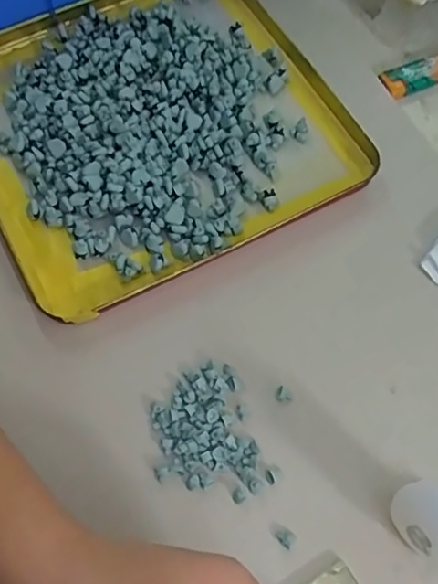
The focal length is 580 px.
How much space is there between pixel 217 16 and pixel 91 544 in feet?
1.268

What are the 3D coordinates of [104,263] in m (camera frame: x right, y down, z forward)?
(-0.072, -0.017, 0.360)

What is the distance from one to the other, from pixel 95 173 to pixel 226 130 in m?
0.095

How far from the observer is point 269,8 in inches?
18.37

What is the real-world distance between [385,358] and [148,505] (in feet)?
0.522

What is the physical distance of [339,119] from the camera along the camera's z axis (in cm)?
41.1

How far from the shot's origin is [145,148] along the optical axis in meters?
0.388

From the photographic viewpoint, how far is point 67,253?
36.1 cm

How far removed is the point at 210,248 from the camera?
14.14 inches

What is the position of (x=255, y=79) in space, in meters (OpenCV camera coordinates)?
(0.026, -0.152, 0.424)

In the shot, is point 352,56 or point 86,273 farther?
point 352,56

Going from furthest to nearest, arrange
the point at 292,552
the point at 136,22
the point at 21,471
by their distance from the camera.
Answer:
the point at 136,22 > the point at 292,552 > the point at 21,471

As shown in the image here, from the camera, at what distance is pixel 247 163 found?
1.289ft

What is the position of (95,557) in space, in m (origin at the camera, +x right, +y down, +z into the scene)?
(-0.047, 0.101, 0.212)

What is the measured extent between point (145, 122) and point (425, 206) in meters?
0.196

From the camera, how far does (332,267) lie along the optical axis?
14.07 inches

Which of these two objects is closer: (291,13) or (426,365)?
(426,365)

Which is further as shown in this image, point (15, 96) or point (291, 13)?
point (291, 13)

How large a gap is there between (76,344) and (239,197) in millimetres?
140

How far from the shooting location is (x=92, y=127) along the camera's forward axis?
39.6cm

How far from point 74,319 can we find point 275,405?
127 millimetres

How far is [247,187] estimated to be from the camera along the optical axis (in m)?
0.381

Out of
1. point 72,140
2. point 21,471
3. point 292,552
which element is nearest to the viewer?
point 21,471
